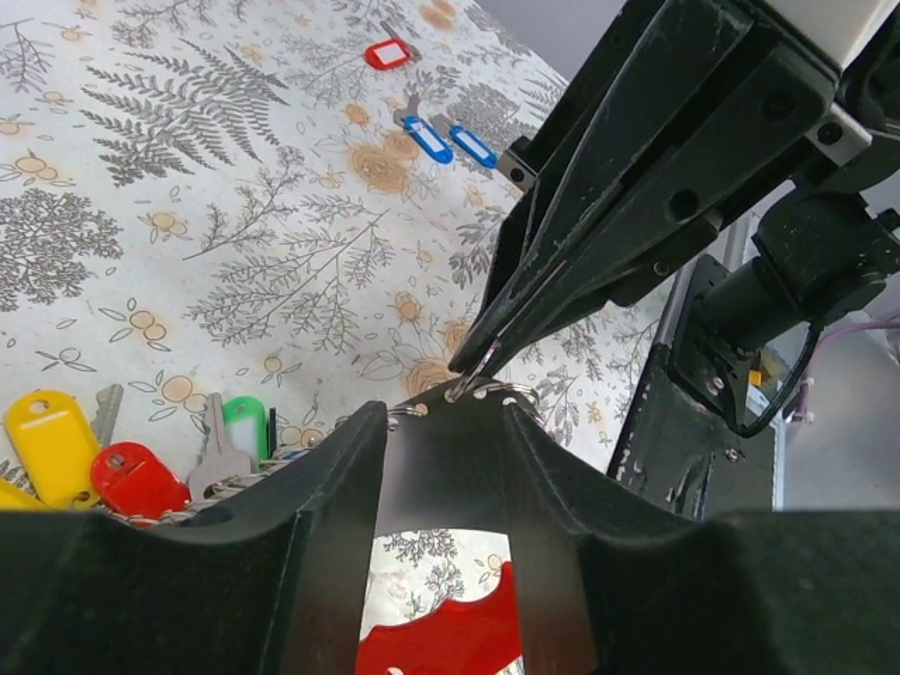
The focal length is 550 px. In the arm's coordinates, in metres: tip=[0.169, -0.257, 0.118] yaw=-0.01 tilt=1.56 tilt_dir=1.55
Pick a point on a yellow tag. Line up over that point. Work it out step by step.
Yellow tag: pixel (48, 429)
Spot straight below the gripper: (414, 438)
Offset right in the picture ≈ -0.104 m
Offset up in the picture ≈ 0.020 m
Picture right, in the arm's axes = (cos(yaw), sin(yaw)) = (cos(-0.01), sin(-0.01)) = (1.000, -0.010)
Picture up, in the arm's axes = (-sin(yaw), cos(yaw)) = (0.010, 1.000)
Move = offset right × picture right + offset up × picture up = -0.104 × (1.000, -0.010) + 0.020 × (0.010, 1.000) = (-0.104, 0.021) m
Goal = tip + move = (0.169, -0.257) + (-0.104, 0.021) = (0.065, -0.236) m
Length of the move = √((-0.104)² + 0.021²) = 0.106 m
Lined up before moving (within 0.02 m)? 0.106 ≥ 0.02, so no
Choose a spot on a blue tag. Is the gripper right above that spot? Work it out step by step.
Blue tag: pixel (419, 130)
Spot straight below the gripper: (414, 438)
Offset right in the picture ≈ 0.027 m
Offset up in the picture ≈ 0.311 m
Picture right, in the arm's axes = (cos(yaw), sin(yaw)) = (cos(-0.01), sin(-0.01)) = (1.000, -0.010)
Picture up, in the arm's axes = (-sin(yaw), cos(yaw)) = (0.010, 1.000)
Move = offset right × picture right + offset up × picture up = 0.027 × (1.000, -0.010) + 0.311 × (0.010, 1.000) = (0.030, 0.311) m
Goal = tip + move = (0.169, -0.257) + (0.030, 0.311) = (0.199, 0.054) m
Length of the move = √(0.030² + 0.311²) = 0.312 m
Lined up (within 0.02 m)? 0.312 ≥ 0.02, so no
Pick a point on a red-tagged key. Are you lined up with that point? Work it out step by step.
Red-tagged key: pixel (386, 55)
Spot straight below the gripper: (414, 438)
Offset right in the picture ≈ -0.010 m
Offset up in the picture ≈ 0.391 m
Picture right, in the arm's axes = (cos(yaw), sin(yaw)) = (cos(-0.01), sin(-0.01)) = (1.000, -0.010)
Picture up, in the arm's axes = (-sin(yaw), cos(yaw)) = (0.010, 1.000)
Move = offset right × picture right + offset up × picture up = -0.010 × (1.000, -0.010) + 0.391 × (0.010, 1.000) = (-0.006, 0.391) m
Goal = tip + move = (0.169, -0.257) + (-0.006, 0.391) = (0.163, 0.134) m
Length of the move = √((-0.006)² + 0.391²) = 0.391 m
Lined up (within 0.02 m)? 0.391 ≥ 0.02, so no
